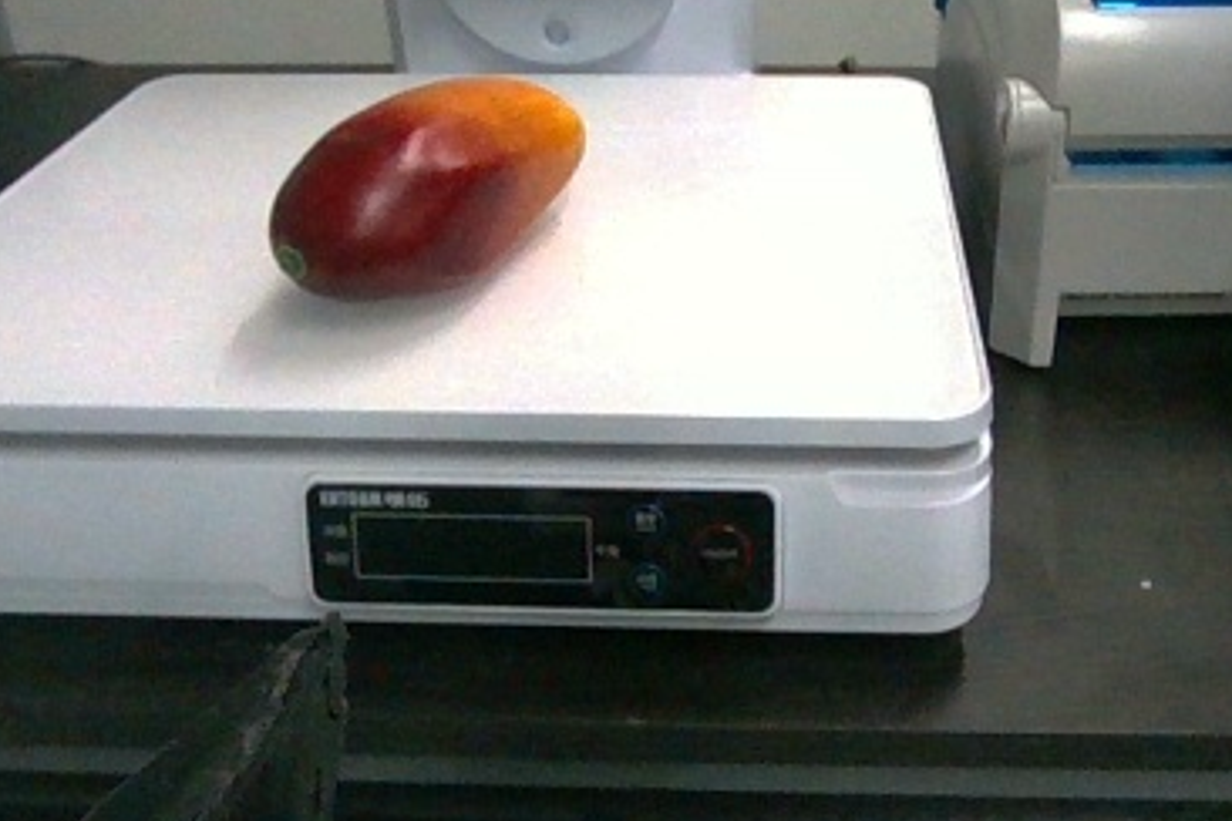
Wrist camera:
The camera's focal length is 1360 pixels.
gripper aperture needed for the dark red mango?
6.3 cm
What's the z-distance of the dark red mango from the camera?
40.1 cm
